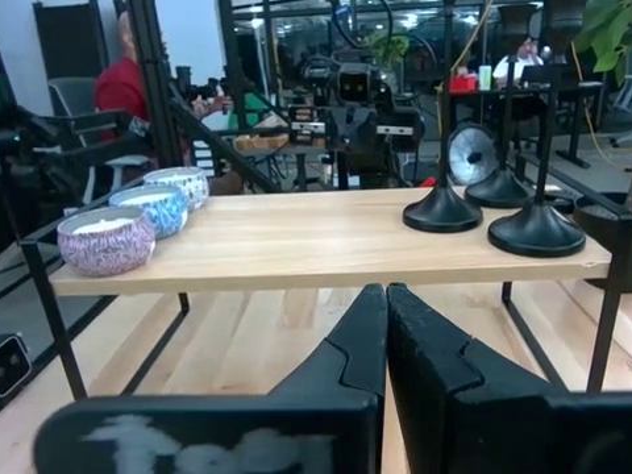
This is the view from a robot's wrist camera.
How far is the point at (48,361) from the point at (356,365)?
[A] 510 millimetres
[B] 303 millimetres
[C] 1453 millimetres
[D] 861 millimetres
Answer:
[A] 510 millimetres
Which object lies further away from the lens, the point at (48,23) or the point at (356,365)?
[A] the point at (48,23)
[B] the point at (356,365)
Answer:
[A] the point at (48,23)
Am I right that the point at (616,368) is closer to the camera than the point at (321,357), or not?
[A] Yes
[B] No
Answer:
[B] No
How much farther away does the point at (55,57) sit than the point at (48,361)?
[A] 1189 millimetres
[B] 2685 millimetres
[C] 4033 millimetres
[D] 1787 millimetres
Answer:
[D] 1787 millimetres
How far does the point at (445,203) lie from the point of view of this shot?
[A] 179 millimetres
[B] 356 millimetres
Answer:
[B] 356 millimetres
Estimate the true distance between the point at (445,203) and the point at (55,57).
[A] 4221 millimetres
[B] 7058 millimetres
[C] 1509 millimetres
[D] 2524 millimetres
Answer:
[D] 2524 millimetres
